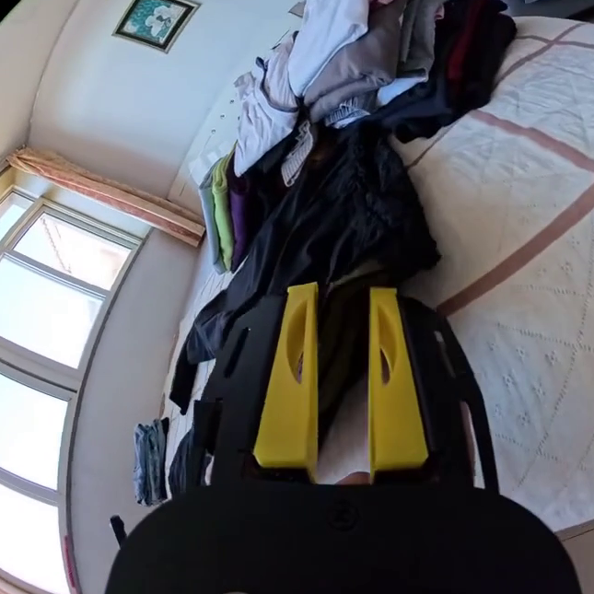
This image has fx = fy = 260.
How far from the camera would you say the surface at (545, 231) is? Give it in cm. 10.7 cm
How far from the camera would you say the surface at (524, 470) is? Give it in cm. 8.0 cm
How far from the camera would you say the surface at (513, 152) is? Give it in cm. 14.4 cm
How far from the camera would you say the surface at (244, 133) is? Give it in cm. 50.2 cm
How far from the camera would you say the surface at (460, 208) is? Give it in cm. 17.8 cm
